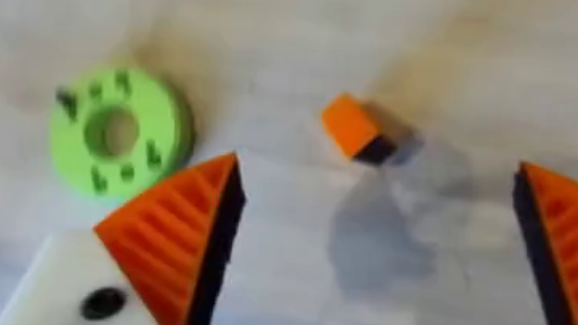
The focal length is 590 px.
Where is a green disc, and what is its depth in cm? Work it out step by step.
Pixel: (120, 98)
Edges: (57, 165), (178, 96)
Span in pixels = sqrt((178 - 57)^2 + (165 - 96)^2) = 139 px
True span: about 8.9 cm
Depth = focal length * true span / span in pixels = 590 * 8.9 / 139 = 37.8 cm
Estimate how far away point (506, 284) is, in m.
0.336
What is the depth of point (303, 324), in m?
0.353
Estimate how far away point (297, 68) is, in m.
0.367
